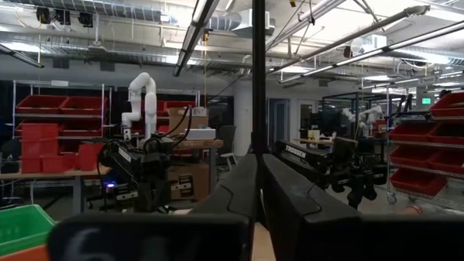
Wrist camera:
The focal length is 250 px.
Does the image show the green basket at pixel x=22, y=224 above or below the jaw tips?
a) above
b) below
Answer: b)
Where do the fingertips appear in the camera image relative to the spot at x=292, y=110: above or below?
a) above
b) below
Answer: b)
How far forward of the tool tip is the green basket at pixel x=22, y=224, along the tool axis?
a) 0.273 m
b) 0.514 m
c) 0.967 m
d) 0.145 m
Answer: d)
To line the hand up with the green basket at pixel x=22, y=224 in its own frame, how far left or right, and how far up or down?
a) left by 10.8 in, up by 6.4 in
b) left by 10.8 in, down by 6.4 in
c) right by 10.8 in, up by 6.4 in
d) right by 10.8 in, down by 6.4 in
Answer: b)
